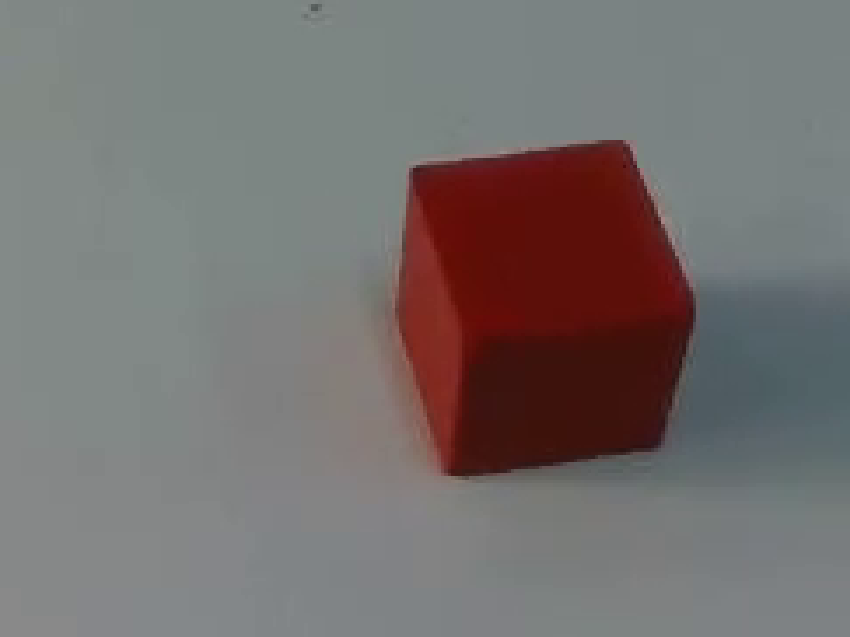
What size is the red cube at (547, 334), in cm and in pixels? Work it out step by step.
Physical size ≈ 6.7 cm
Edges: (523, 155), (565, 460)
Size in the image = sqrt((565 - 523)^2 + (460 - 155)^2) = 308 px
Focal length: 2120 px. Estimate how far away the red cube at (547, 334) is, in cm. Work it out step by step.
Distance = focal length * physical size / size in the image = 2120 * 6.7 / 308 = 46.1 cm
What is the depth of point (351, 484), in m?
0.47
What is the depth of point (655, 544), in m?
0.46
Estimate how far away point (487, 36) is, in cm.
55.6
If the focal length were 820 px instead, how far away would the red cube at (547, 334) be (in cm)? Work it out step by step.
Distance = focal length * physical size / size in the image = 820 * 6.7 / 308 = 17.8 cm
